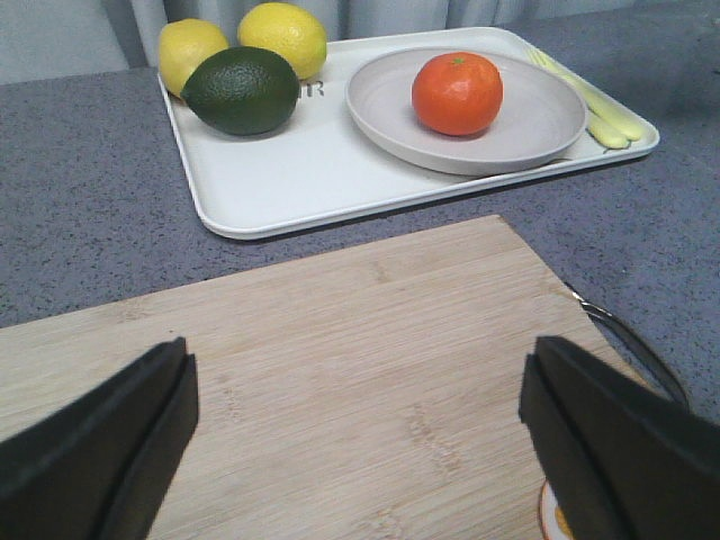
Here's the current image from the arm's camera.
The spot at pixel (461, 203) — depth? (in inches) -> About 16 inches.
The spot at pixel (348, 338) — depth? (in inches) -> About 11 inches.
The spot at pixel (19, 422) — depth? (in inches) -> About 9 inches.
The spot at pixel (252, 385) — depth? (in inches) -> About 10 inches.
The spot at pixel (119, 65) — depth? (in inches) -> About 20 inches.
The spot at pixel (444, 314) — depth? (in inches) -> About 12 inches.
